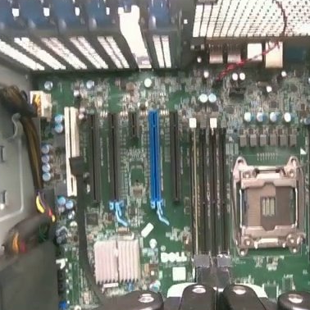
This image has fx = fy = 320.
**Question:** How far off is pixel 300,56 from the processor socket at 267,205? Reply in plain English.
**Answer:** Pixel 300,56 lies at a distance from the processor socket at 267,205 of about 15.7 centimeters.

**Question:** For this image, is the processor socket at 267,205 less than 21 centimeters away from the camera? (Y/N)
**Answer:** N

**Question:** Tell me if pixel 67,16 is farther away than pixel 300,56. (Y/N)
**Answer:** N

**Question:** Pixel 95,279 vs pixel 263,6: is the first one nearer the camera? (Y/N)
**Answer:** N

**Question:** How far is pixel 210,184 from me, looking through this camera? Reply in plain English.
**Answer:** Measured from the camera, pixel 210,184 is 32.6 centimeters away.

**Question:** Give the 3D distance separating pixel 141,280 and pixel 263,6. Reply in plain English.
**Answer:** The Euclidean distance from pixel 141,280 to pixel 263,6 measures 27.6 centimeters.

